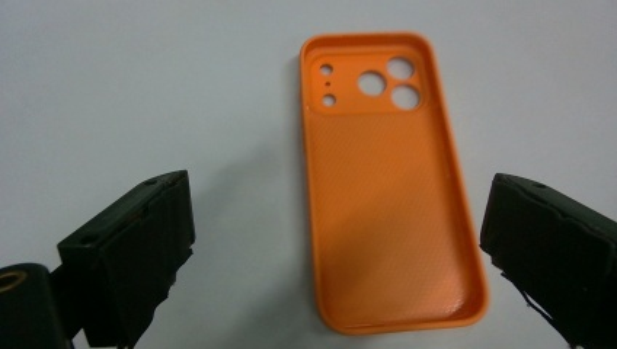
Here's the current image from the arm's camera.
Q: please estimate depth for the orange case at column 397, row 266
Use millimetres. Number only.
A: 146
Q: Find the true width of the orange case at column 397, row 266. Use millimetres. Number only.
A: 75
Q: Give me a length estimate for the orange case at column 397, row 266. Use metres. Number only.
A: 0.15
